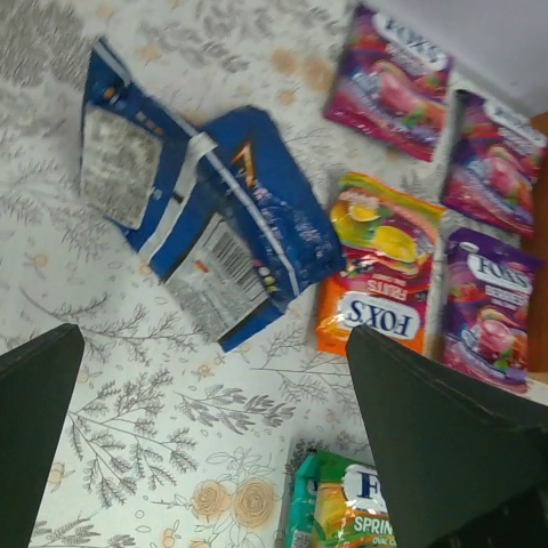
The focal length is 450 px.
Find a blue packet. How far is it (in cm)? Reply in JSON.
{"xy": [212, 202], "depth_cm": 26.3}
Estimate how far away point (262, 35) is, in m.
0.432
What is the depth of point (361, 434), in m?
0.416
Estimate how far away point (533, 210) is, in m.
0.549
